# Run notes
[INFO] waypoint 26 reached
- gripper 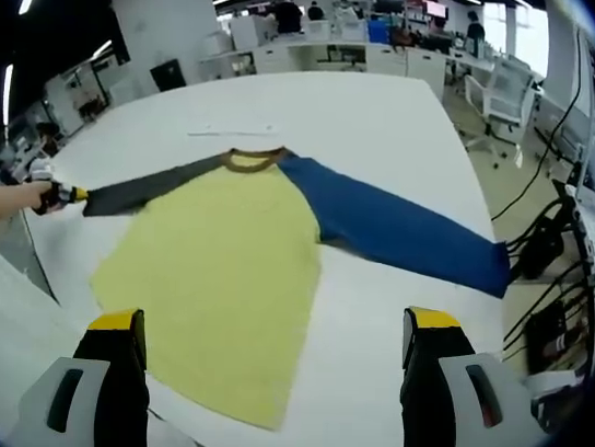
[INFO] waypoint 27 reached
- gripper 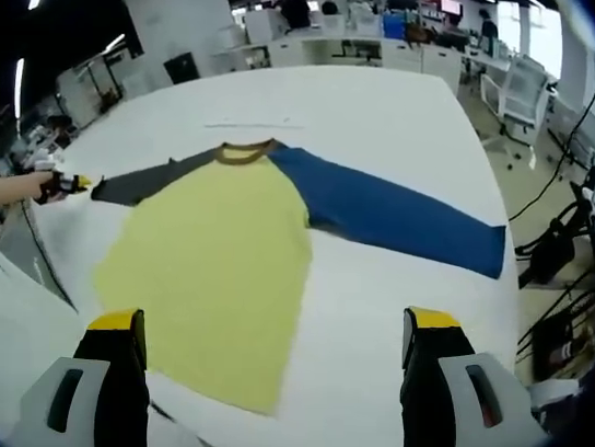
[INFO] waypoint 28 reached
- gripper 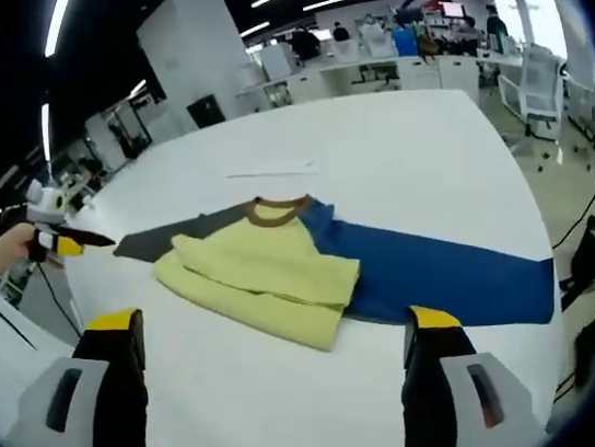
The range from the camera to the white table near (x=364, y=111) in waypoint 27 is 51.7 cm.
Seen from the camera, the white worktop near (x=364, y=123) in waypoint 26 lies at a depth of 51.1 cm.
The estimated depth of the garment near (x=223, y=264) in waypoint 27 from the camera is 29.1 cm.
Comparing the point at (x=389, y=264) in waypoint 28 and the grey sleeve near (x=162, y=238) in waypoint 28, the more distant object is the grey sleeve near (x=162, y=238) in waypoint 28.
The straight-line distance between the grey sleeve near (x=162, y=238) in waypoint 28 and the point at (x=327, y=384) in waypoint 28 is 48.4 cm.
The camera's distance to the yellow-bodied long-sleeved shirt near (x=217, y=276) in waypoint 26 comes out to 28.8 cm.
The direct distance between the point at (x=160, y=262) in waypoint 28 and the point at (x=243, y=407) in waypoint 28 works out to 32.9 cm.
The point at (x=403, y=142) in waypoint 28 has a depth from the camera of 47.5 cm.
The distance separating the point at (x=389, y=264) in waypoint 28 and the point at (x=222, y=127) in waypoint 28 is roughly 117.8 cm.
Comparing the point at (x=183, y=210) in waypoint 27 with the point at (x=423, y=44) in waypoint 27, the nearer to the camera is the point at (x=183, y=210) in waypoint 27.
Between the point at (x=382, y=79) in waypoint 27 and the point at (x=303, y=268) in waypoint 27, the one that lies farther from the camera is the point at (x=382, y=79) in waypoint 27.
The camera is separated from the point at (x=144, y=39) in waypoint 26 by 185.7 cm.
